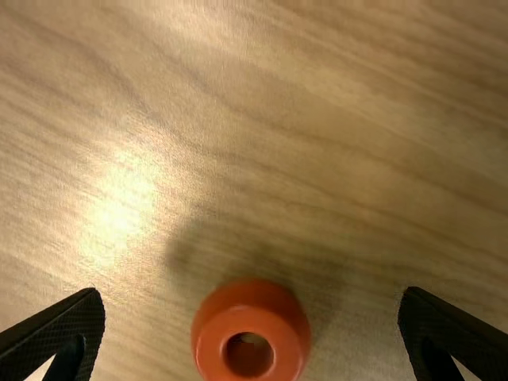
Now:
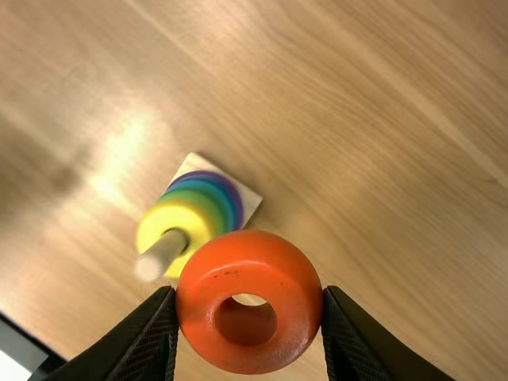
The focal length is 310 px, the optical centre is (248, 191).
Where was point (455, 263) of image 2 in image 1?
out of view
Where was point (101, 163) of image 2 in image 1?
out of view
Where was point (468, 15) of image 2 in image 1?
out of view
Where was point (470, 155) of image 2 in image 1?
out of view
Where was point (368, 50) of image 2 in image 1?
[462, 130]
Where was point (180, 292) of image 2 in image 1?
on the gripper
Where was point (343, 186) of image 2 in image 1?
out of view
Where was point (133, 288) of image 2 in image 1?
out of view
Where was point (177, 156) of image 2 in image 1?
out of view
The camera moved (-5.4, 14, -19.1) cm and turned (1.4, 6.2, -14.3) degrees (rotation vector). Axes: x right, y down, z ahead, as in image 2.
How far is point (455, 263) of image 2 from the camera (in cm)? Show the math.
In image 1: out of view, so can't triangulate
Estimated depth: about 33.2 cm
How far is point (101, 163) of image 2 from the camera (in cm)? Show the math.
In image 1: out of view, so can't triangulate
Estimated depth: about 31.6 cm
